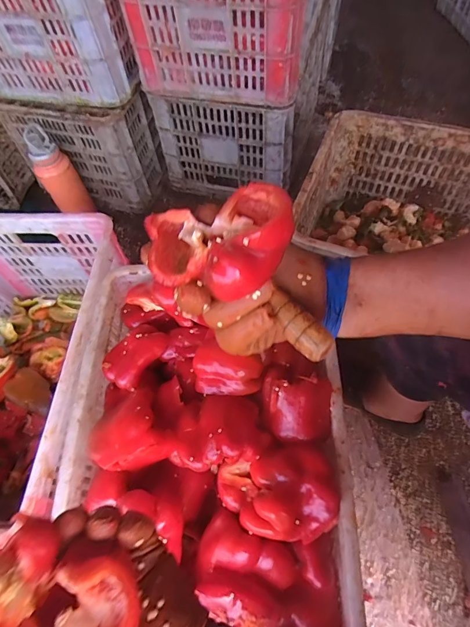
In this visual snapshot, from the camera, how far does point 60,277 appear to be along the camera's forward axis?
0.85 meters

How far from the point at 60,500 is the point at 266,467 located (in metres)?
0.25

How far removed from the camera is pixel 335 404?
0.50m

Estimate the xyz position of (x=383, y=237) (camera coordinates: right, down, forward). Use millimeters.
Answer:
(331, -170, 854)

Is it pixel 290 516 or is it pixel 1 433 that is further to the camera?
pixel 1 433

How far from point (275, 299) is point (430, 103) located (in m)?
1.32

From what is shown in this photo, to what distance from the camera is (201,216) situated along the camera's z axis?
1.015ft

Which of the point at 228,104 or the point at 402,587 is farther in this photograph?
the point at 228,104

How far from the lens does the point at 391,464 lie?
0.72 m

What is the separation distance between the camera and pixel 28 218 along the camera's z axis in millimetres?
701

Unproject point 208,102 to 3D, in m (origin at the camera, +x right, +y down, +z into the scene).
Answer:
(-0.058, -0.455, 0.827)

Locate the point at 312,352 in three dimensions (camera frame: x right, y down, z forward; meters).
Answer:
(0.056, 0.028, 0.278)

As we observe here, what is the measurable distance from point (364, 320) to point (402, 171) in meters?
0.66

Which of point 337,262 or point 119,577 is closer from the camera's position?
point 119,577

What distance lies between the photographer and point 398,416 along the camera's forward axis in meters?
0.69

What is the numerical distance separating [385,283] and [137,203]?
0.89m

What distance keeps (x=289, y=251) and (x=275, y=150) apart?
666 mm

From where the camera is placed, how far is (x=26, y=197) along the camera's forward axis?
107.6 centimetres

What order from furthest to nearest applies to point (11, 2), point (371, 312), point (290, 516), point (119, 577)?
point (11, 2) → point (290, 516) → point (371, 312) → point (119, 577)

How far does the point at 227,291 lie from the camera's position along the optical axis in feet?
0.84

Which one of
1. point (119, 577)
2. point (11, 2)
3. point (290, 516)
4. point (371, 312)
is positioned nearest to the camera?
point (119, 577)

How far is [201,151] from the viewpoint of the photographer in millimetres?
956

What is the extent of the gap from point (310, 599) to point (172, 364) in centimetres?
33.7
